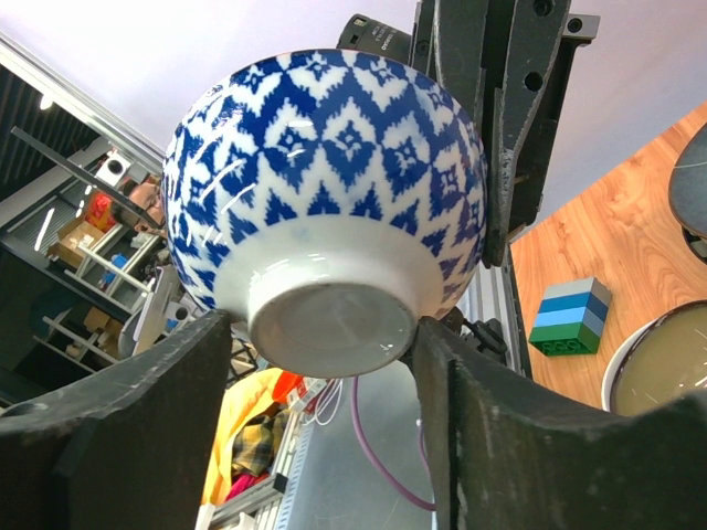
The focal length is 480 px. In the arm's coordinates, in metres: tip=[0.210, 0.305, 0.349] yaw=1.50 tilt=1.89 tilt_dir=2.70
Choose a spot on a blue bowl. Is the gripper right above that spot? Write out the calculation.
Blue bowl: pixel (318, 166)
Spot straight below the gripper: below the picture
Gap right in the picture ≈ 0.038 m
Gap up in the picture ≈ -0.012 m, after correcting for the viewing angle (in raw pixels, the point is above the landing spot)
Picture right, in the arm's axes = (cos(yaw), sin(yaw)) = (cos(1.50), sin(1.50)) = (0.071, 0.997)
Picture up, in the arm's axes = (-sin(yaw), cos(yaw)) = (-0.997, 0.071)
Move = gap right × picture right + gap up × picture up = 0.038 × (0.071, 0.997) + (-0.012) × (-0.997, 0.071) = (0.015, 0.037) m
New position = tip + move = (0.210, 0.305) + (0.015, 0.037) = (0.225, 0.342) m
Length of the move = √(0.015² + 0.037²) = 0.040 m
Lined up (within 0.02 m)? 0.040 ≥ 0.02, so no
